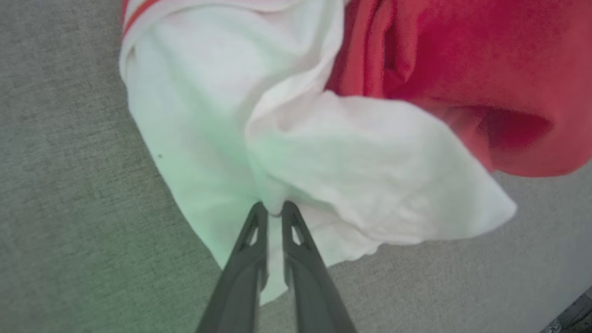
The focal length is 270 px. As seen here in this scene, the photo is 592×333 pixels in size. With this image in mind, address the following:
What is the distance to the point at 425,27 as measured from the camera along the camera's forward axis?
0.074 metres

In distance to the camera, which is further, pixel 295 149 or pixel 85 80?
pixel 85 80

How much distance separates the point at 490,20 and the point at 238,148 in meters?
0.076

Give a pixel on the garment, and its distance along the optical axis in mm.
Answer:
[346, 155], 71 mm

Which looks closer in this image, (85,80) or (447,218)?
(447,218)

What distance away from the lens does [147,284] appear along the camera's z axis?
103mm

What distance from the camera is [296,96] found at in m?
0.074

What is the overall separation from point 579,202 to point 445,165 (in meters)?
0.243

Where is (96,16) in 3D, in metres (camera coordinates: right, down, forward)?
(-0.081, -0.061, 0.106)

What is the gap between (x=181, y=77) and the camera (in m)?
0.078

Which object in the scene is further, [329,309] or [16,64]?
[16,64]

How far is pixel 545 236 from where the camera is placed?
198mm

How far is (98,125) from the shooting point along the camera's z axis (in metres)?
0.102

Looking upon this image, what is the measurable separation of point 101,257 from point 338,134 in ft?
0.332

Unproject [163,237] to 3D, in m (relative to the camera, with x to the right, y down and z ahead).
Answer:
(-0.054, 0.029, 0.106)

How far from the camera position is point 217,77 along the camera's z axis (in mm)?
76

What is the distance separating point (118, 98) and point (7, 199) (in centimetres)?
5.5

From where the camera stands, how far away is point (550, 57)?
6.9 centimetres
